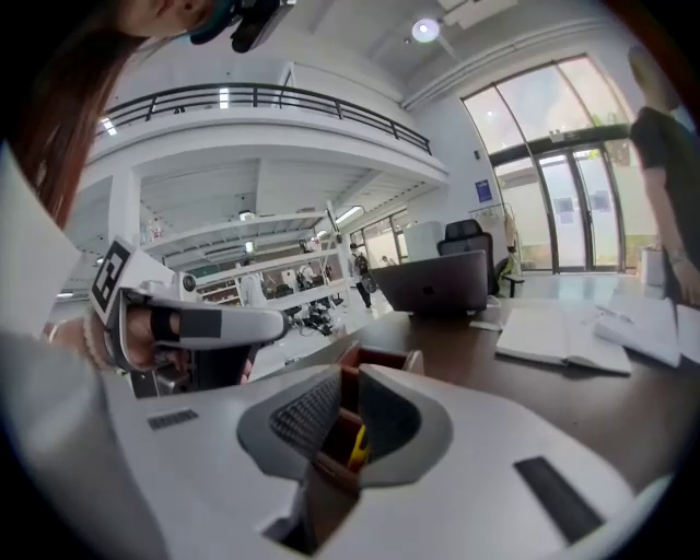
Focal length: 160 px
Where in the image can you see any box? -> (378, 358)
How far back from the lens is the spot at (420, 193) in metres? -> 3.83 metres
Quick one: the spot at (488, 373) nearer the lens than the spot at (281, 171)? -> yes
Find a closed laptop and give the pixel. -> no closed laptop visible
